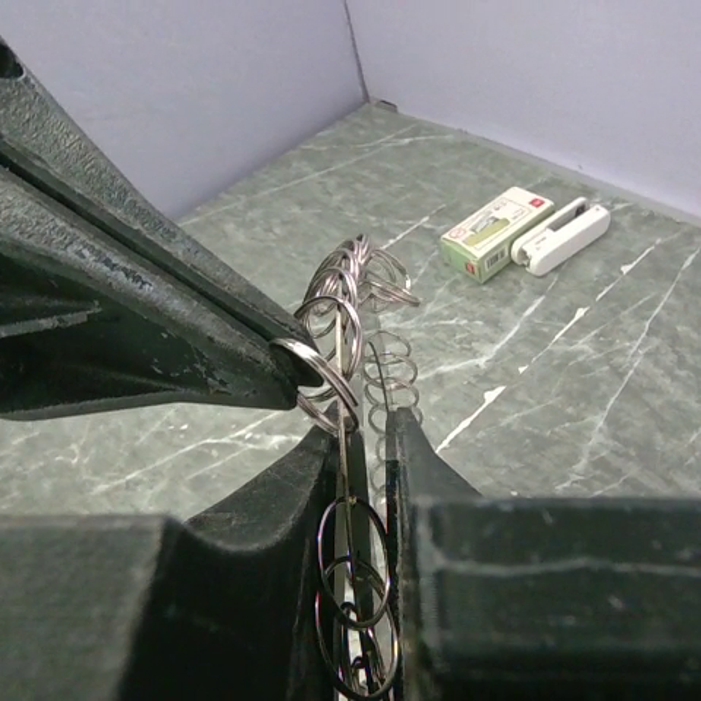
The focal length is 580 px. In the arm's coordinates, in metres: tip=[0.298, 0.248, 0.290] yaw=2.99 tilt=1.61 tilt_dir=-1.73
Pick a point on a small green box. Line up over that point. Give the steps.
Small green box: at (475, 247)
Spot straight below the gripper: (475, 668)
Error right in the picture ≈ 0.034 m
Error up in the picture ≈ 0.355 m
Picture right, in the arm's axes = (cos(yaw), sin(yaw)) = (cos(2.99), sin(2.99)) = (-0.989, 0.151)
Picture up, in the arm's axes = (-sin(yaw), cos(yaw)) = (-0.151, -0.989)
Move = error right · picture right + error up · picture up = 0.034 · (-0.989, 0.151) + 0.355 · (-0.151, -0.989) = (-0.087, -0.346) m
New position = tip + move = (0.298, 0.248) + (-0.087, -0.346) = (0.211, -0.098) m
Length of the move = √((-0.087)² + (-0.346)²) = 0.357 m
Already lined up (within 0.02 m)? 0.357 ≥ 0.02, so no
